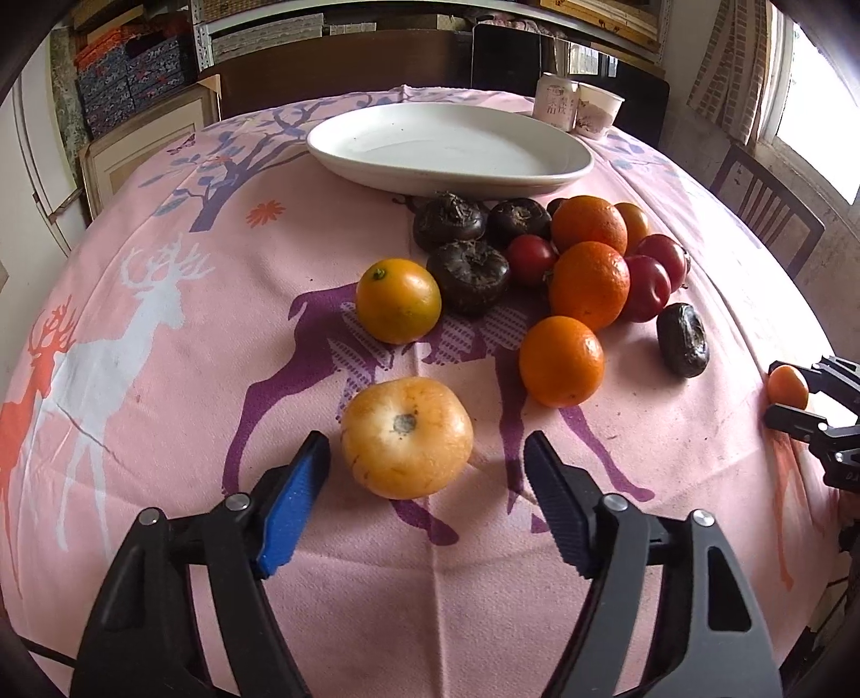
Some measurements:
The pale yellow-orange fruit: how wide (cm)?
~4.1 cm.
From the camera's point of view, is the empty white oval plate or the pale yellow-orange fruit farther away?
The empty white oval plate.
